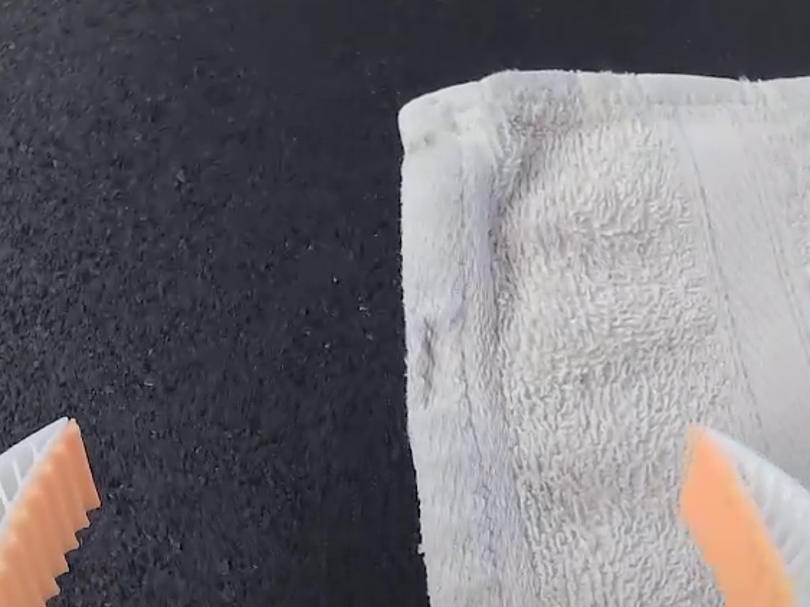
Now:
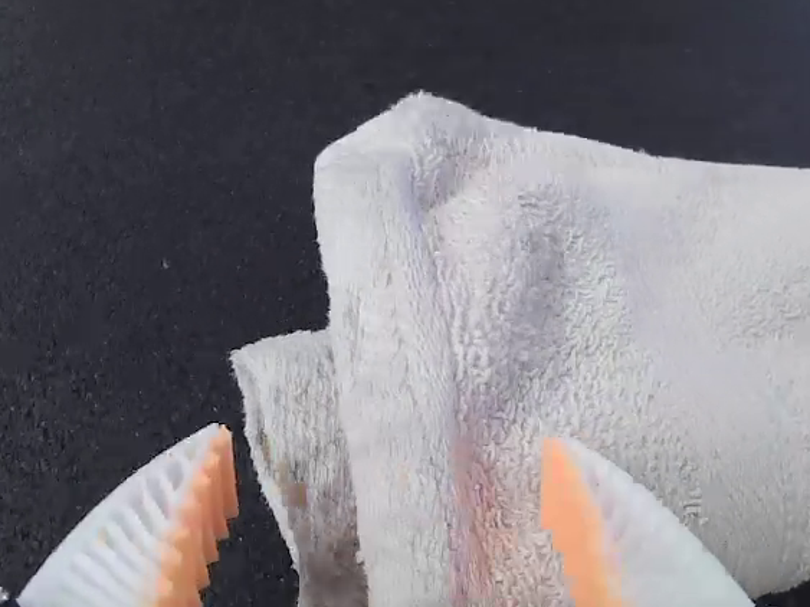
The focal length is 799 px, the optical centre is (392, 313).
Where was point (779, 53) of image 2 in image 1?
out of view
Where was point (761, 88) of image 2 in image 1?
out of view
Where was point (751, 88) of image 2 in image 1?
out of view
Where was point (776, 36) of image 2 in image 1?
out of view
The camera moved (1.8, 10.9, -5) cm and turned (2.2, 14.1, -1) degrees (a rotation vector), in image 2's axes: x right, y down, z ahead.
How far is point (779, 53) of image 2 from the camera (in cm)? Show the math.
Match in image 1: out of view, so can't triangulate
Depth by eye ~ 22.9 cm
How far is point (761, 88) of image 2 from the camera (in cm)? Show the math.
Match in image 1: out of view, so can't triangulate
Depth by eye ~ 21.8 cm
